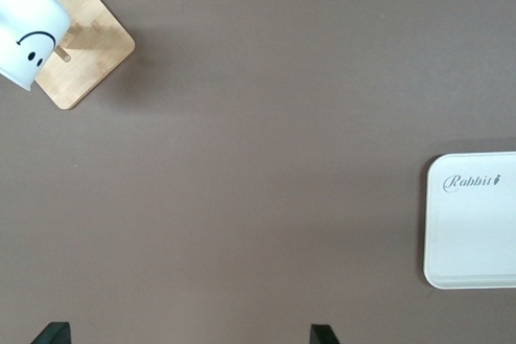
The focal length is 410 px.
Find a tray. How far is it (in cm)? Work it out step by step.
Pixel: (490, 246)
Edges: (485, 153), (485, 288)
Span in pixels = 288 − 153 = 135 px
Physical span ≈ 22.0 cm
Depth = focal length × physical span / span in pixels = 410 × 22.0 / 135 = 66.8 cm
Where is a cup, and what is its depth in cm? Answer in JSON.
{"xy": [1, 29], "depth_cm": 36.1}
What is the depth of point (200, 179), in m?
0.66
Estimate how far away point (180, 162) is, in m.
0.66
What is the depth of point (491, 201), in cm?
63.6
